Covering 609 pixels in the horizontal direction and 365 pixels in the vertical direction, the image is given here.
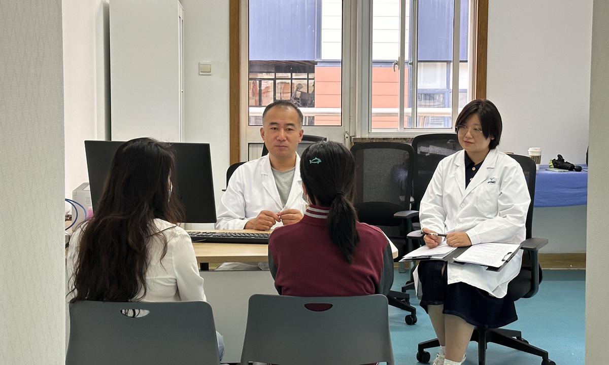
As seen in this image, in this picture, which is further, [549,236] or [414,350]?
[549,236]

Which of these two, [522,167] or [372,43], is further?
[372,43]

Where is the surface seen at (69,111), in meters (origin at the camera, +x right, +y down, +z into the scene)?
(-1.29, -0.39, 3.22)

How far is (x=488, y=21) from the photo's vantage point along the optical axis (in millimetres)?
4551

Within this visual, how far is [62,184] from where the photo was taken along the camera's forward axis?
3.66ft

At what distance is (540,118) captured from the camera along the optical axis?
462 cm

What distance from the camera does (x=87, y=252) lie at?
1612mm

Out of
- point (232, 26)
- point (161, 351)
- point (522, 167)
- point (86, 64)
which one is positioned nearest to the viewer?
point (161, 351)

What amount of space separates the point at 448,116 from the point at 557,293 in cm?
163

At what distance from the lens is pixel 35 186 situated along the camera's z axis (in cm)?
99

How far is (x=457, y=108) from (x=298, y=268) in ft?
11.4

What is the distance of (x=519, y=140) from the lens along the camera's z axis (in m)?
4.63

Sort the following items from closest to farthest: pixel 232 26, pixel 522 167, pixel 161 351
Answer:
pixel 161 351
pixel 522 167
pixel 232 26

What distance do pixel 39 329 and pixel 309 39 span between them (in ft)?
13.1

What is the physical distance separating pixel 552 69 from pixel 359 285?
3.63 metres

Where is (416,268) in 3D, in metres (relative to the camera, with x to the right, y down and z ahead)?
(0.52, 0.40, 2.72)

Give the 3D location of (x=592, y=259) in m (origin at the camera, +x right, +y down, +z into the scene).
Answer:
(0.59, 0.16, 1.20)

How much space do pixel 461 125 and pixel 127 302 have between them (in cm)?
193

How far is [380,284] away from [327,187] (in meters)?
0.33

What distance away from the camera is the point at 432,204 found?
2949 mm

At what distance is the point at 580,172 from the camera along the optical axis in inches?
166

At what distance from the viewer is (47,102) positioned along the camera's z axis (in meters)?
1.03
